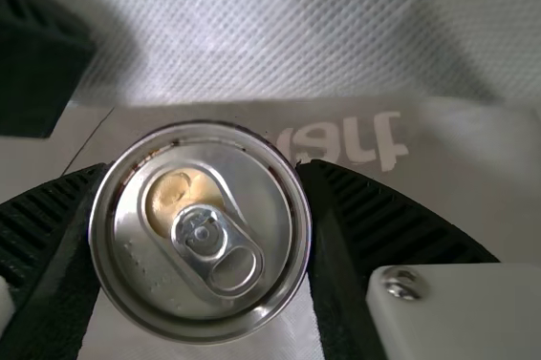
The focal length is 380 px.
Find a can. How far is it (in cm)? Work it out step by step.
Position in the image: (200, 228)
Opposite edges: (190, 343), (210, 122)
Span in the image = √((210 - 190)² + (343 - 122)²) = 222 px
Physical span ≈ 5.3 cm
Distance from the camera = focal length × physical span / span in the image = 380 × 5.3 / 222 = 9.1 cm
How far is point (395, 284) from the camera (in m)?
0.063
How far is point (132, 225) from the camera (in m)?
0.092
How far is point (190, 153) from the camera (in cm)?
9.3
